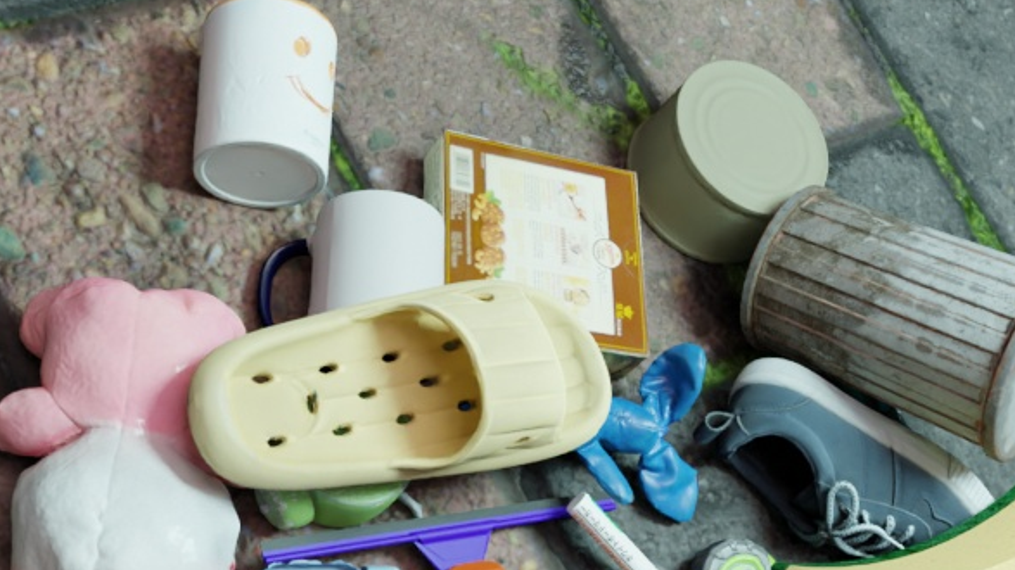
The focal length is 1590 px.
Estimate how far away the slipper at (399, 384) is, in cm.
87.0
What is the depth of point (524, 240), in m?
1.026
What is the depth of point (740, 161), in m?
1.097
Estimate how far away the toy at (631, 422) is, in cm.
100.2
